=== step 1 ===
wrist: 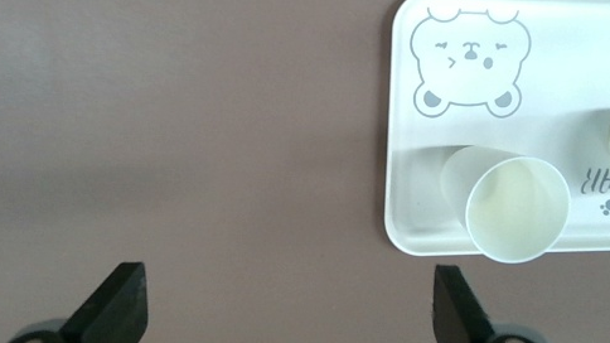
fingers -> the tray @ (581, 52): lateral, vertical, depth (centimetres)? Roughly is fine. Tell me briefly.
Move 23 cm to the right, 9 cm up and 26 cm forward.

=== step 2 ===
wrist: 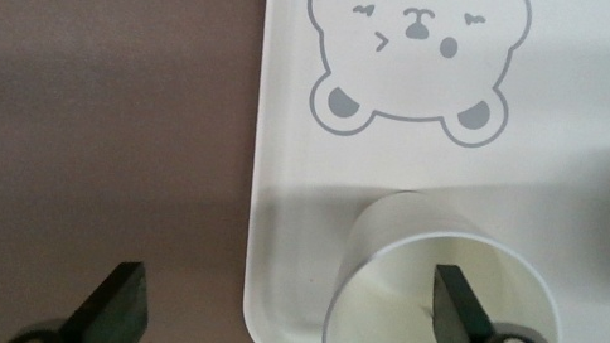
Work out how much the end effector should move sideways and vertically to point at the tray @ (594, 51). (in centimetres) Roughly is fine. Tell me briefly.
Move 14 cm to the right and 8 cm up.

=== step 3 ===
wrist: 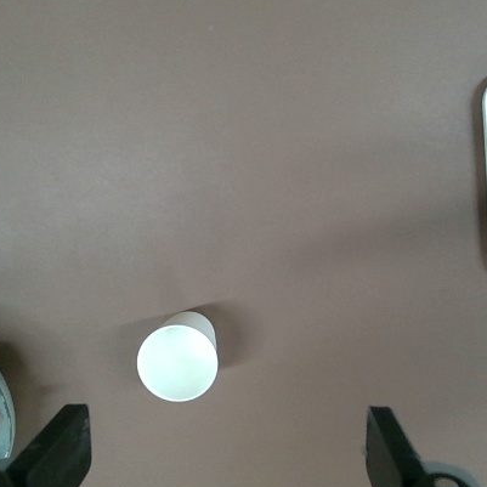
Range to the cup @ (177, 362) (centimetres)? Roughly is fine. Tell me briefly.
It's 45 cm away.

